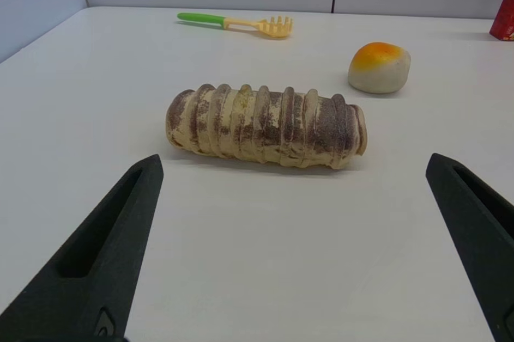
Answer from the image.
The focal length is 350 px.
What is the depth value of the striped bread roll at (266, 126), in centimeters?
Roughly 26.7 cm from the viewpoint.
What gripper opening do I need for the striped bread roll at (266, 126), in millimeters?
Around 59 mm, I'd say.
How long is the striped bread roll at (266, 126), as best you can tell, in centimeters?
That's around 16.0 cm.
